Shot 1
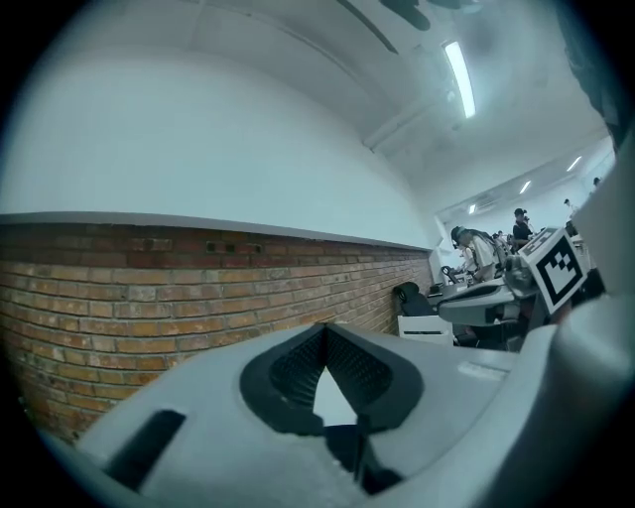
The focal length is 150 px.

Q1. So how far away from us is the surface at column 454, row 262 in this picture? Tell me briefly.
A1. 310 cm, roughly.

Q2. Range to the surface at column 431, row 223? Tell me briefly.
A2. That's 257 cm.

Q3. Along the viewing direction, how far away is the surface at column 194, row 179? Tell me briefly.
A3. It's 40 cm away.

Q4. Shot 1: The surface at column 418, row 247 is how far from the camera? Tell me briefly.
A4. 180 cm, roughly.

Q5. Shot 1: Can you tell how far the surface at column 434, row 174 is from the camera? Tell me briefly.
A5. Maybe 247 cm.

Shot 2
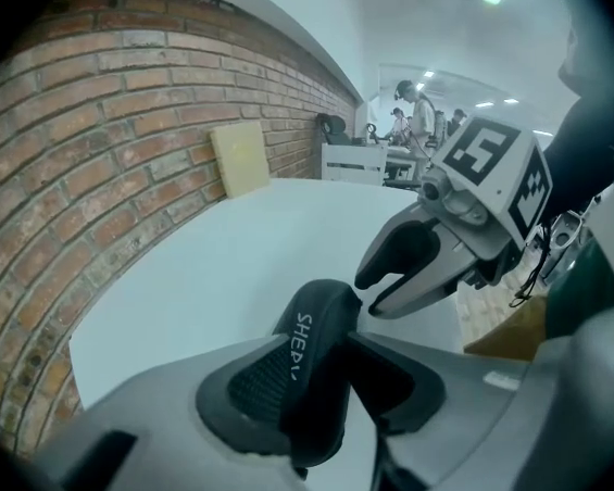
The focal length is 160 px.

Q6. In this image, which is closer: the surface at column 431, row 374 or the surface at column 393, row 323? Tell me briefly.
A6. It looks like the surface at column 431, row 374 is nearer.

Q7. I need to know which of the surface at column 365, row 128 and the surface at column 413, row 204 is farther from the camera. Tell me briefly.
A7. The surface at column 365, row 128.

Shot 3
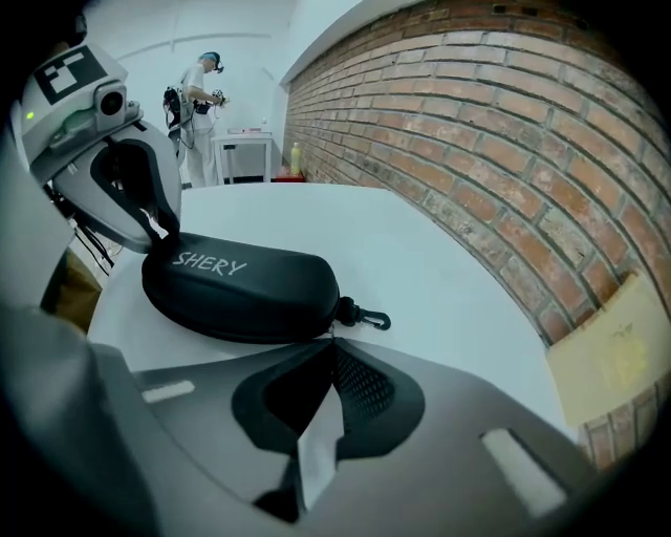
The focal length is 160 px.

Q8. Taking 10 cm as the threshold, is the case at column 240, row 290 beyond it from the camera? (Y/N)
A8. N

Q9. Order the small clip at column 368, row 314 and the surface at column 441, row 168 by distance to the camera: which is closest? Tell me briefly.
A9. The small clip at column 368, row 314 sits closer.

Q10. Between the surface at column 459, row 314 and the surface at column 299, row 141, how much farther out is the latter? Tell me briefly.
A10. 104 cm.

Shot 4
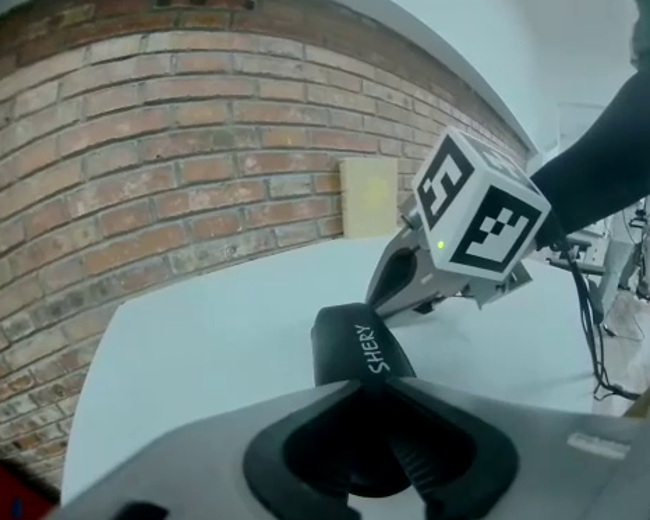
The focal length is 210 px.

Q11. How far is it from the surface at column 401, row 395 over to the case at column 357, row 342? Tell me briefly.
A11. That's roughly 5 cm.

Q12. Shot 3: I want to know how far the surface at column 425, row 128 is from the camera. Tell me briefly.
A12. Around 31 cm.

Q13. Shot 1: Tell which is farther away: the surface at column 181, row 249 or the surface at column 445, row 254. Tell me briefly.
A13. The surface at column 445, row 254 is further away.

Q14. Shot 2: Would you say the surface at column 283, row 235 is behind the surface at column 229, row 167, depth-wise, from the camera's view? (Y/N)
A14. N

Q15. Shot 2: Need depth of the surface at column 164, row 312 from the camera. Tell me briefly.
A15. The depth is 19 cm.

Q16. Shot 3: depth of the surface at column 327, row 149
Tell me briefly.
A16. 79 cm.

